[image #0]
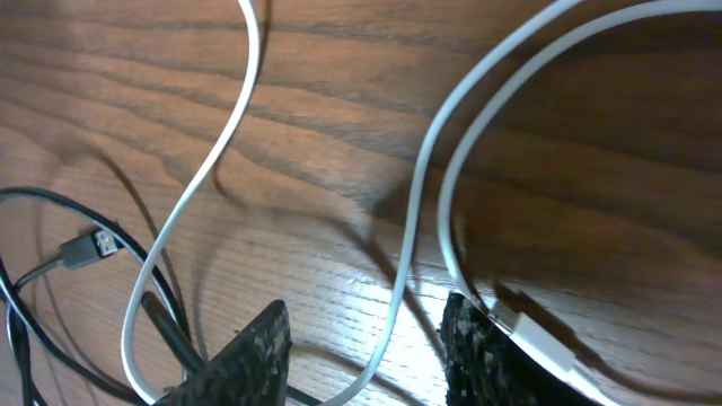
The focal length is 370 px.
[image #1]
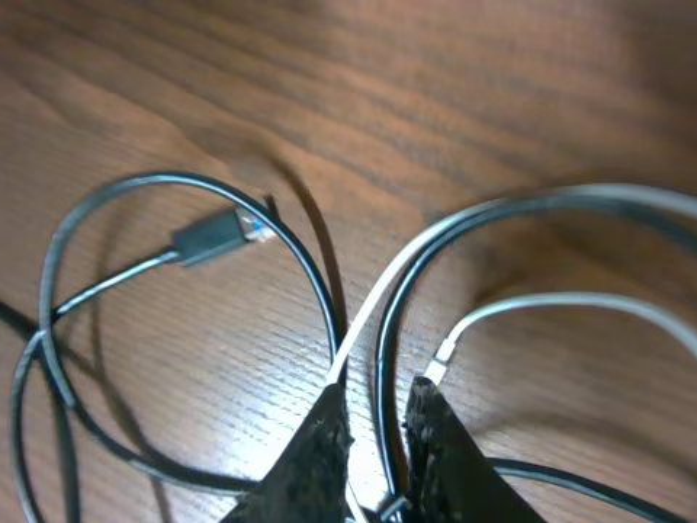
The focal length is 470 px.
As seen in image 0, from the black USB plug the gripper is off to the right.
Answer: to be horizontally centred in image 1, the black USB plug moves right.
